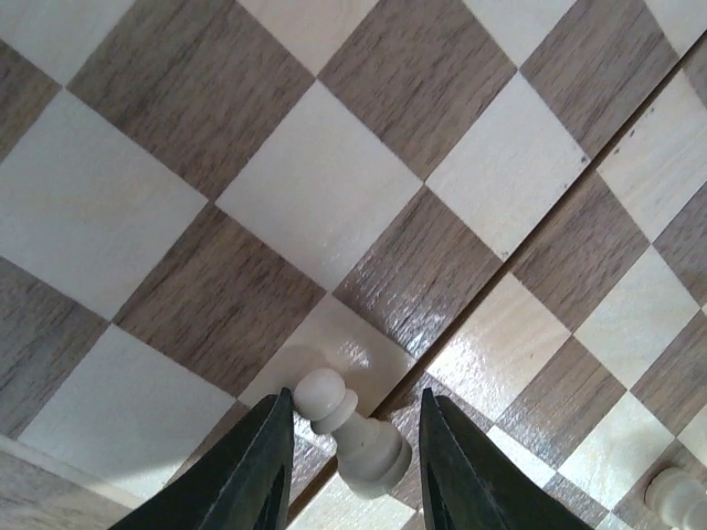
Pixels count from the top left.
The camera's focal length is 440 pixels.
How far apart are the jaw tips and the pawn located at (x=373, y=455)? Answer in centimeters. 0.9
